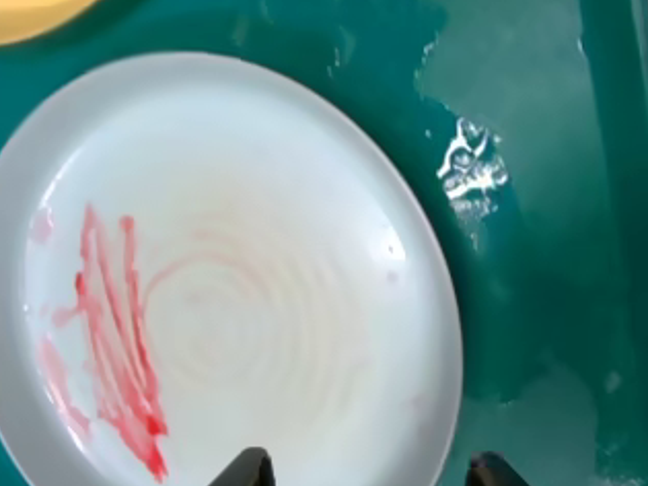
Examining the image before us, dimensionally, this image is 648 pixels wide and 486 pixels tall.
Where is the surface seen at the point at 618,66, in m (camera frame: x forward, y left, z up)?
(0.183, -0.083, 0.050)

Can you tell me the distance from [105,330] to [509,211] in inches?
6.08

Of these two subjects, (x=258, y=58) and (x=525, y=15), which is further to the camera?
(x=258, y=58)

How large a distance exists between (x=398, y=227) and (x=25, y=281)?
0.493 feet

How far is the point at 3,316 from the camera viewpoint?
0.870 ft

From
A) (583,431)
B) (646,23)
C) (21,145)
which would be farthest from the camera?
(21,145)

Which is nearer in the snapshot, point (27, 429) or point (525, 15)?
point (525, 15)

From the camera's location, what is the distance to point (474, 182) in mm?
203

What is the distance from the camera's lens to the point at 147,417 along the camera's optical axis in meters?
0.255

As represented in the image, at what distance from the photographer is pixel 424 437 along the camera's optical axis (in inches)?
8.40

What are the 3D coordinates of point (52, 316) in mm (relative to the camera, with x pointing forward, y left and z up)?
(263, 104, -28)

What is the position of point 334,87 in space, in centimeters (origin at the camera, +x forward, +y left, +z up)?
(21.5, -0.4, 5.0)

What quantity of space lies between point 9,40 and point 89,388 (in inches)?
5.18

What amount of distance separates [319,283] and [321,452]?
0.196 feet

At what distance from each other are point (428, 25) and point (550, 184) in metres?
0.061

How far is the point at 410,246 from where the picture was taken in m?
0.209

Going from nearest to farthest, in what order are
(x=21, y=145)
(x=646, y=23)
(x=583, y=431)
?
(x=646, y=23), (x=583, y=431), (x=21, y=145)

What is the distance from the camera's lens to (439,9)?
0.657 ft

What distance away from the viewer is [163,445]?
0.254m

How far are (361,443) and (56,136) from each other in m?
0.152

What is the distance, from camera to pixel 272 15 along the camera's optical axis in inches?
8.63

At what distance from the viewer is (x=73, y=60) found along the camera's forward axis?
9.78 inches

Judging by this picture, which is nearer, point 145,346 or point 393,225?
point 393,225
